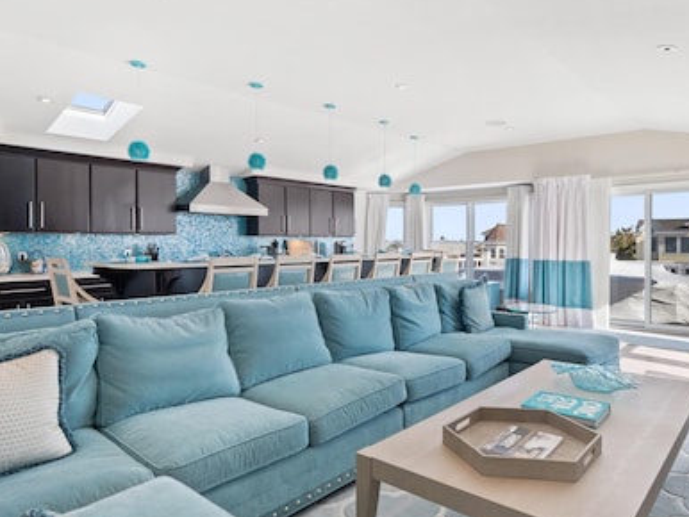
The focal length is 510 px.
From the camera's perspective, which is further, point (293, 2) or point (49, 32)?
point (49, 32)

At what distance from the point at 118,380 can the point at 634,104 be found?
4.97 metres

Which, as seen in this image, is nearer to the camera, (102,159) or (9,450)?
(9,450)

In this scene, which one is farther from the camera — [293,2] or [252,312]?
[293,2]

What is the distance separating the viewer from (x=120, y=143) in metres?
5.77

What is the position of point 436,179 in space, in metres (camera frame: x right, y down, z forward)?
(1.55, -1.32, 8.25)

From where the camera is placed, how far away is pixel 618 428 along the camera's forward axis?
1.90 metres

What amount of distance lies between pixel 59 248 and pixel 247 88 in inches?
104

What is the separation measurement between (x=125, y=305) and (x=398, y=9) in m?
2.36

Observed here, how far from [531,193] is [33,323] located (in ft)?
21.3

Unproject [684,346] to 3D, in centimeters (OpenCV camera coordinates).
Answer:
(377, 97, 534)

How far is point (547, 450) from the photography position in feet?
5.55

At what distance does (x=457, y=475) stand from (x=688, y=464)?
170 cm

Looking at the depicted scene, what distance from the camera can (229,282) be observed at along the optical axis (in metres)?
4.31

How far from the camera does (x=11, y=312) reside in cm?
220

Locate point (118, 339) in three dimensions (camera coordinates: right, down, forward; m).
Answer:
(-0.91, 0.33, 2.17)

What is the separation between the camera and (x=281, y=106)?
5733mm

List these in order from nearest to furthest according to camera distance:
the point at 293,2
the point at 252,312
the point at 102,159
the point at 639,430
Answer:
the point at 639,430 < the point at 252,312 < the point at 293,2 < the point at 102,159

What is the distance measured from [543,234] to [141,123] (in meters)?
5.22

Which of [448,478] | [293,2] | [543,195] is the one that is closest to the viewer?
[448,478]

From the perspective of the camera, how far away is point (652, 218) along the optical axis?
6.35 meters

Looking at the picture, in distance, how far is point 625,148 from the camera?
6245 millimetres

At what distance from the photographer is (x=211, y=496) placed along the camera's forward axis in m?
1.86
